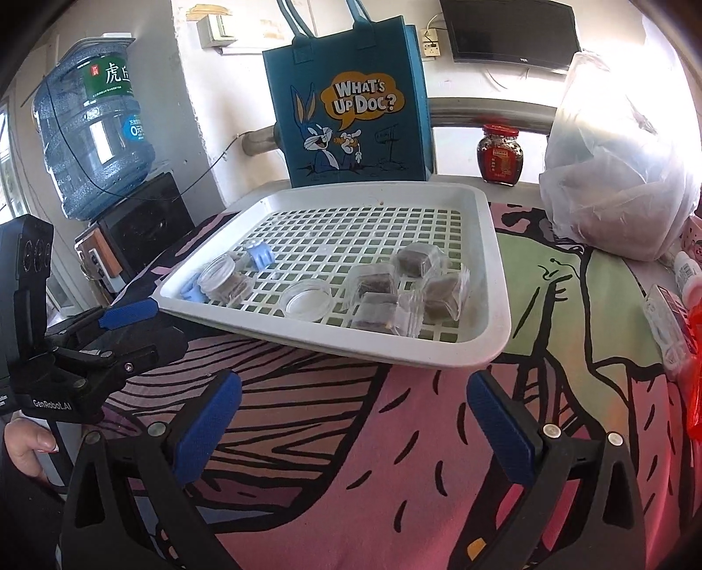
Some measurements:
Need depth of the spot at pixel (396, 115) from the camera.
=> 34.3 centimeters
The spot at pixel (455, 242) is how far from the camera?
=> 24.3 centimeters
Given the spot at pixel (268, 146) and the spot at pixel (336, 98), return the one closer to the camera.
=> the spot at pixel (336, 98)
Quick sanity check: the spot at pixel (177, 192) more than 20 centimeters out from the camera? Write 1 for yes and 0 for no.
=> 1
